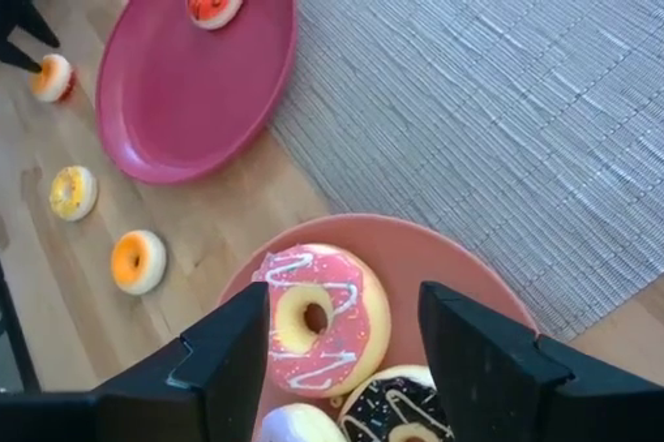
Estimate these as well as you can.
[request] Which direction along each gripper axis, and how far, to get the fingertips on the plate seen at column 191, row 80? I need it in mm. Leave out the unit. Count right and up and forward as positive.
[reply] (-106, 51, 263)
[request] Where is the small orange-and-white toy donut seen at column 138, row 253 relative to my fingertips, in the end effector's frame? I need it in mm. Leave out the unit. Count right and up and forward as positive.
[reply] (-140, -72, 199)
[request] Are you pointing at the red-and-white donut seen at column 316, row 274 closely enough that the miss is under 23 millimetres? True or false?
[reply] false
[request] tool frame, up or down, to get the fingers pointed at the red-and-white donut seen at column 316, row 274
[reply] down
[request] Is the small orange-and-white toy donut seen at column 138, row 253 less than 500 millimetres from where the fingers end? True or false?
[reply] true
